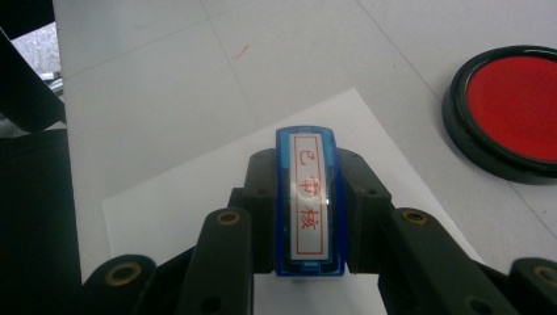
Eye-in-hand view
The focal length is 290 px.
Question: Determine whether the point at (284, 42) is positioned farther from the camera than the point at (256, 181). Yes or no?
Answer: yes

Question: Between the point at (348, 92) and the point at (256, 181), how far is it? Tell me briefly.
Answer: Around 10.0 cm.

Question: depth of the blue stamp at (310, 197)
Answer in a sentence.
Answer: I'd estimate 7.5 cm.

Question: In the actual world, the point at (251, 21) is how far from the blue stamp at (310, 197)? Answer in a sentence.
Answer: I'd say 15.4 cm.

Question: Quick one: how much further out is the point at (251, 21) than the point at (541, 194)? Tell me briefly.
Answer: About 6.5 cm further away.

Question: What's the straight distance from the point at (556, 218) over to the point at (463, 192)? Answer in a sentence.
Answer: They're about 3.6 cm apart.

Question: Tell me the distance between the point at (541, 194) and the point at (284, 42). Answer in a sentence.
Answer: The distance is about 15.2 cm.

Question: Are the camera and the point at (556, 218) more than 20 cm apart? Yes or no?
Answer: no

